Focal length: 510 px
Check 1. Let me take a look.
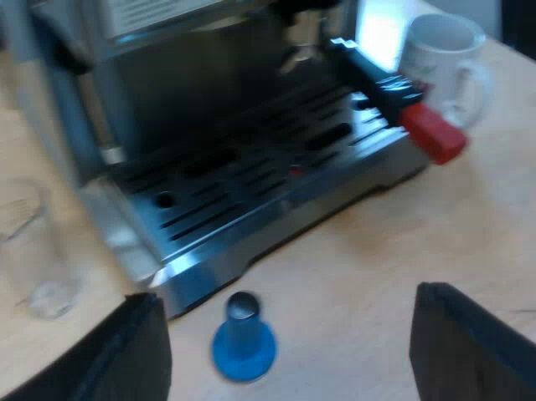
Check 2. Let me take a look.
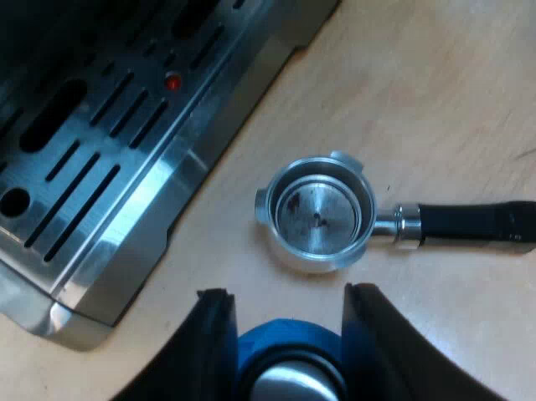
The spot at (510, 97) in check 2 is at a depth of 34.6 centimeters.
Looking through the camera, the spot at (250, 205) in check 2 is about 34.1 centimeters away.
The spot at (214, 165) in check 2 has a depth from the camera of 35.4 centimeters.
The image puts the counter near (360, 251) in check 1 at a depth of 46.4 centimeters.
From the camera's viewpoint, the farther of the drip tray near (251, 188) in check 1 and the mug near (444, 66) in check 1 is the mug.
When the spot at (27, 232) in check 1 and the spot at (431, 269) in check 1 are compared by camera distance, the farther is the spot at (431, 269) in check 1.
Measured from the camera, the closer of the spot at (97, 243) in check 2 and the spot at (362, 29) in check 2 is the spot at (97, 243) in check 2.
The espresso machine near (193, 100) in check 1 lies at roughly 45.4 centimeters from the camera.
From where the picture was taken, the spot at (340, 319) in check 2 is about 31.0 centimeters away.
